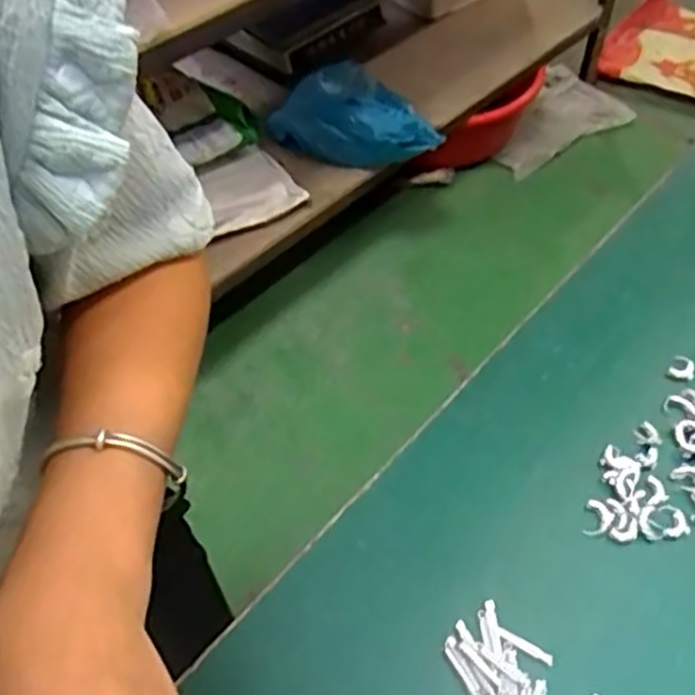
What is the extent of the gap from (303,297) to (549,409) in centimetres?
105.9

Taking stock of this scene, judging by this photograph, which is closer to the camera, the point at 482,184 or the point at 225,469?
the point at 225,469

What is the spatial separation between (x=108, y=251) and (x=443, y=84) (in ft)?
4.19

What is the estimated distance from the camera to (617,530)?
1.029ft

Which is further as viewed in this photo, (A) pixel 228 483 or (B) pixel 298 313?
(B) pixel 298 313

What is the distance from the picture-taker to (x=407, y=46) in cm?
150.4

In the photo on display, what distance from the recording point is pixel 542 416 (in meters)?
0.35

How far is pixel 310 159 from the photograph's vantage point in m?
1.30

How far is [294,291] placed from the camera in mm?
1404

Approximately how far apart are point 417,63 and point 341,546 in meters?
1.36

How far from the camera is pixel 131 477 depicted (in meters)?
0.30

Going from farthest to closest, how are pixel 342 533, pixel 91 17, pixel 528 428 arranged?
pixel 528 428 > pixel 342 533 > pixel 91 17

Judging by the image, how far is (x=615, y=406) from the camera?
35.5 centimetres

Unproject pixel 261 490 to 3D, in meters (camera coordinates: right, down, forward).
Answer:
(-0.127, 0.211, 1.088)

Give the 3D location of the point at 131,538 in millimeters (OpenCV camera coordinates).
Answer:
(-83, 74, 284)

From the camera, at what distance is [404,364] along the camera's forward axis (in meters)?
1.22

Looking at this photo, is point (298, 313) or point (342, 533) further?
point (298, 313)

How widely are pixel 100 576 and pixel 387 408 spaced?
0.87 meters

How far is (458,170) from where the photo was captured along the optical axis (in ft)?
5.11

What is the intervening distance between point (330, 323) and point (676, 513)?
101.4cm

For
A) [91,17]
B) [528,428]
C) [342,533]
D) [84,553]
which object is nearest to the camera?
[91,17]

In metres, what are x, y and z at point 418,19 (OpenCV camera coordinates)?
(0.150, -0.694, 1.560)

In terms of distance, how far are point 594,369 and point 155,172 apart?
0.23 meters
